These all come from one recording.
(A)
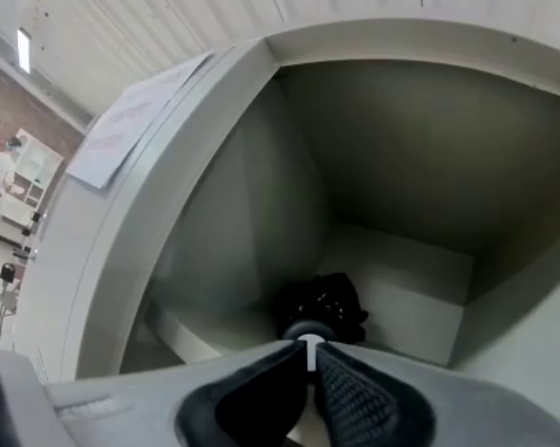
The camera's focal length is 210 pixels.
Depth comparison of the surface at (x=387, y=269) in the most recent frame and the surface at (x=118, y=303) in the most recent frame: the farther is the surface at (x=387, y=269) in the most recent frame.
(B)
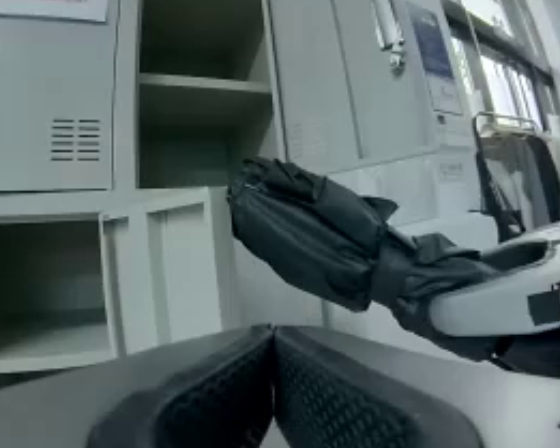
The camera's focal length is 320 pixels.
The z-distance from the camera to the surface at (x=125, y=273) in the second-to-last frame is 0.102 m.
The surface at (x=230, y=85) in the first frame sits 0.132 m from the camera.
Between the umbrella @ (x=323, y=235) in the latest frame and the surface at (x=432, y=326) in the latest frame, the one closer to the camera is the surface at (x=432, y=326) in the latest frame.
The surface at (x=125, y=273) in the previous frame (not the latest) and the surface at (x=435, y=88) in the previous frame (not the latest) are 0.221 m apart.
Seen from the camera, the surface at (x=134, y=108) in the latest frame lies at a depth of 0.440 m.
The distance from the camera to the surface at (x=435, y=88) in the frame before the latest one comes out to 0.103 m.
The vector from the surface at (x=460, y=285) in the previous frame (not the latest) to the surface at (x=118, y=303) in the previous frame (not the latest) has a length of 0.504 m.
